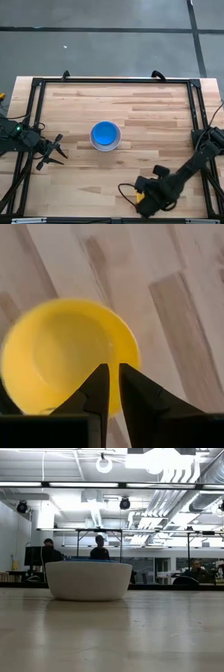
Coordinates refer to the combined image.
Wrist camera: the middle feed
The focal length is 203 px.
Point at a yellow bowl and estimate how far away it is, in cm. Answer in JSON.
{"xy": [62, 351], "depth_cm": 21.9}
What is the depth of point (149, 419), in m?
0.06
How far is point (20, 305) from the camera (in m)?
0.21
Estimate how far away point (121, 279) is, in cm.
20.8
